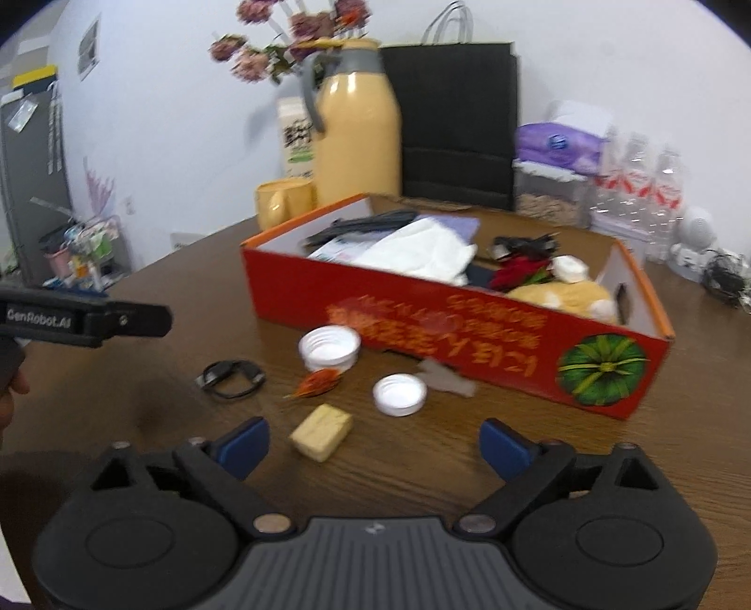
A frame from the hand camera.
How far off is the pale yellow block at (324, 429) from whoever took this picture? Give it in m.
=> The range from the camera to the pale yellow block at (324, 429) is 0.190 m.
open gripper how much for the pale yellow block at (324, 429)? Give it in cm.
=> The pale yellow block at (324, 429) is roughly 2.4 cm across.
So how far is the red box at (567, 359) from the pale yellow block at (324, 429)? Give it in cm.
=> The 3D distance between the red box at (567, 359) and the pale yellow block at (324, 429) comes to 15.2 cm.
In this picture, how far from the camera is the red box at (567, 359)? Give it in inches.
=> Along the camera's viewing axis, the red box at (567, 359) is 7.6 in out.
